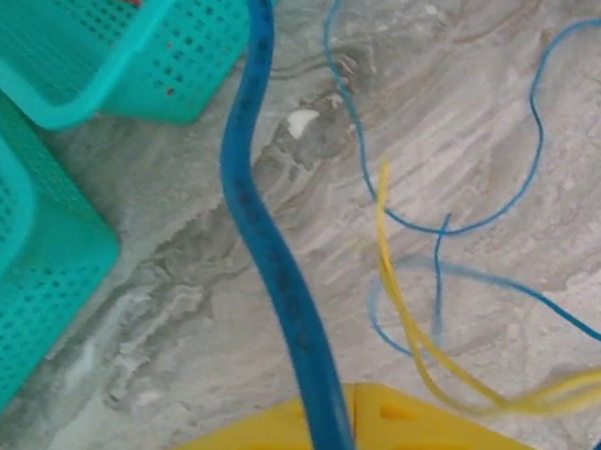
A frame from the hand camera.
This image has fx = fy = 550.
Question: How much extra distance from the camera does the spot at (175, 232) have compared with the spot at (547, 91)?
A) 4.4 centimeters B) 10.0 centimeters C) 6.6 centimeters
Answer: B

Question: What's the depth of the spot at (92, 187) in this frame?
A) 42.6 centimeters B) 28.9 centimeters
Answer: A

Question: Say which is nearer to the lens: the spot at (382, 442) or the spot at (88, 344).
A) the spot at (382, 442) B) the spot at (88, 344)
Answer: A

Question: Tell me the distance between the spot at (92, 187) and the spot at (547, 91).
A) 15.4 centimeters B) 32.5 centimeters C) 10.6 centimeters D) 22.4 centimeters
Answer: B

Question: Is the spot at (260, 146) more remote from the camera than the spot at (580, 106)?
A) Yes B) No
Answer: A

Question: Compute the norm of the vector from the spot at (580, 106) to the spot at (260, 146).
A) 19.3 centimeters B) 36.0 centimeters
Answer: A

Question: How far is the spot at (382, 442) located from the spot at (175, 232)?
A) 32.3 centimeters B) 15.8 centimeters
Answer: A

